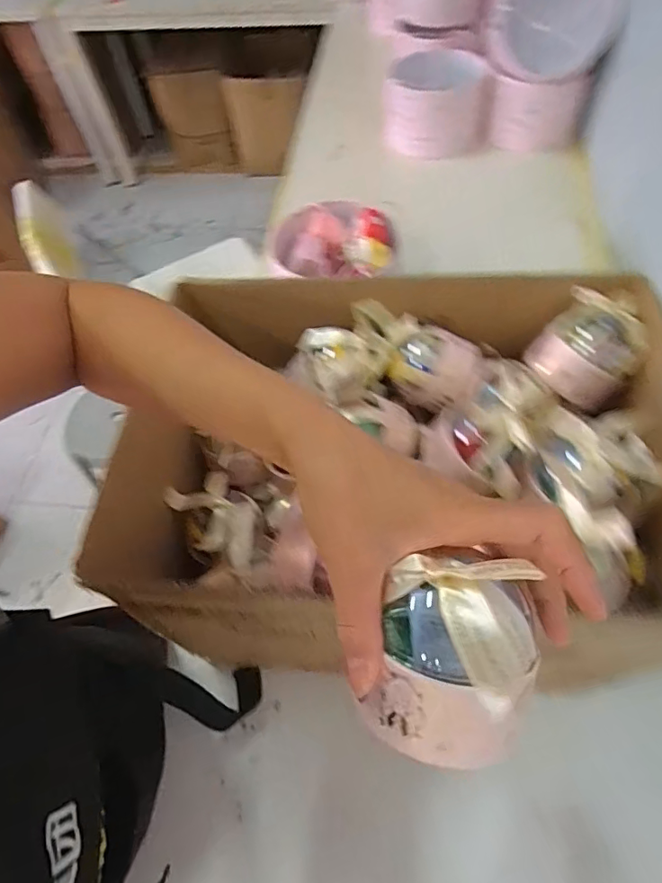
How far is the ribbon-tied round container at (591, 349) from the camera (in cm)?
48.8
